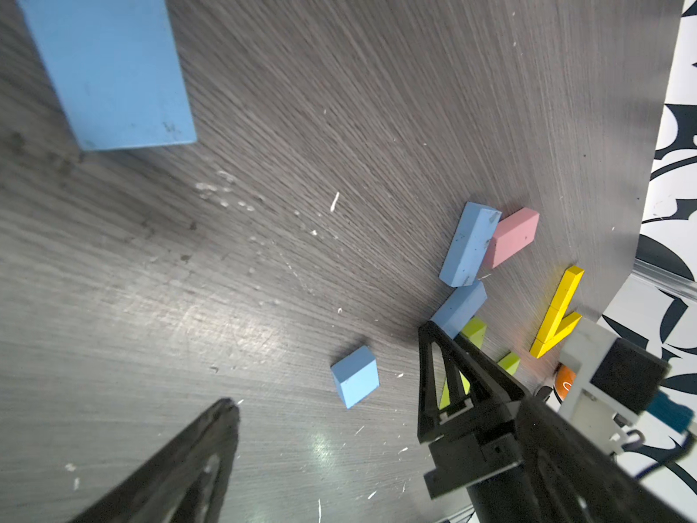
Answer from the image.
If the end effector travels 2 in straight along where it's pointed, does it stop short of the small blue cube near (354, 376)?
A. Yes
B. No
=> A
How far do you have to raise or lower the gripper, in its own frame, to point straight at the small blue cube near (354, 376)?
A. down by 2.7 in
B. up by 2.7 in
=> A
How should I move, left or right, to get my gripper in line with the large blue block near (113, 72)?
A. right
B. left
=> B
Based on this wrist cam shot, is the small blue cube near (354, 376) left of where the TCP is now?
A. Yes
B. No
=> A
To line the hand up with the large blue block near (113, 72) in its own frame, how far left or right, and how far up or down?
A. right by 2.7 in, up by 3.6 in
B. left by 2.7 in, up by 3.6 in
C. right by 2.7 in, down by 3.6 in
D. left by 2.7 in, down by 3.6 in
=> B
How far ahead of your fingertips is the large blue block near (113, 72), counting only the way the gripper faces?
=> 1.0 in
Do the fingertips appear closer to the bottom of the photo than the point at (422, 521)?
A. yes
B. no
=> B
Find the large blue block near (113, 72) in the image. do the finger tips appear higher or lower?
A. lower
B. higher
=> A
